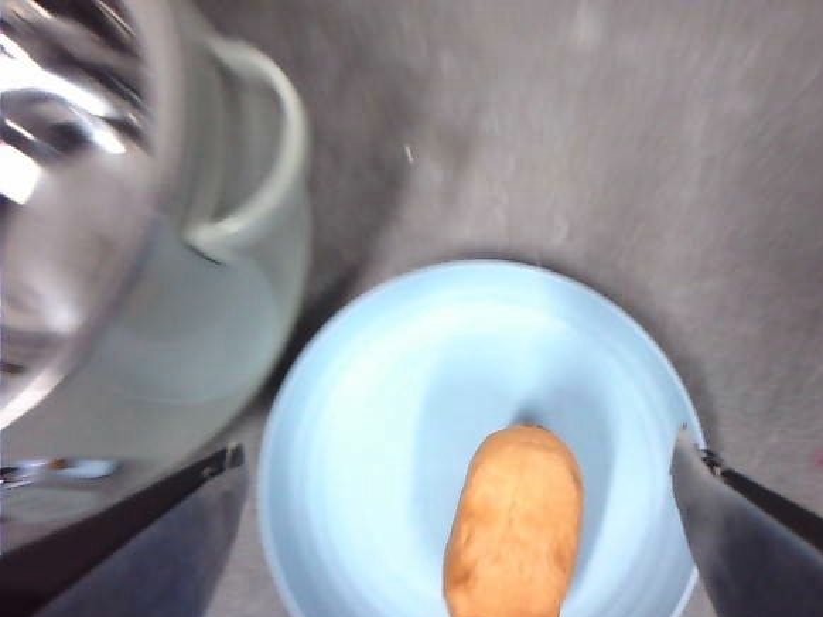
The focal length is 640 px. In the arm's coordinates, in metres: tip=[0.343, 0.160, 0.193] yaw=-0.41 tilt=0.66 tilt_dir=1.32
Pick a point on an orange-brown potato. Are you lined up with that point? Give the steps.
Orange-brown potato: at (514, 538)
Going straight down, the gripper lands at: (496, 487)
Error right in the picture ≈ 0.007 m
Error up in the picture ≈ -0.018 m
Picture right, in the arm's axes = (cos(yaw), sin(yaw)) = (cos(-0.41), sin(-0.41)) = (0.917, -0.399)
Picture up, in the arm's axes = (-sin(yaw), cos(yaw)) = (0.399, 0.917)
Move = error right × picture right + error up × picture up = 0.007 × (0.917, -0.399) + (-0.018) × (0.399, 0.917) = (-0.001, -0.019) m
New position = tip + move = (0.343, 0.160) + (-0.001, -0.019) = (0.342, 0.141) m
Length of the move = √((-0.001)² + (-0.019)²) = 0.019 m
Lined up (within 0.02 m)? 0.019 < 0.02, so yes
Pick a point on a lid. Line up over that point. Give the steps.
Lid: at (79, 169)
Going straight down, the gripper lands at: (496, 487)
Error right in the picture ≈ -0.224 m
Error up in the picture ≈ 0.167 m
Picture right, in the arm's axes = (cos(yaw), sin(yaw)) = (cos(-0.41), sin(-0.41)) = (0.917, -0.399)
Picture up, in the arm's axes = (-sin(yaw), cos(yaw)) = (0.399, 0.917)
Move = error right × picture right + error up × picture up = -0.224 × (0.917, -0.399) + 0.167 × (0.399, 0.917) = (-0.139, 0.243) m
New position = tip + move = (0.343, 0.160) + (-0.139, 0.243) = (0.204, 0.403) m
Length of the move = √((-0.139)² + 0.243²) = 0.280 m
Lined up already (within 0.02 m)? 0.280 ≥ 0.02, so no
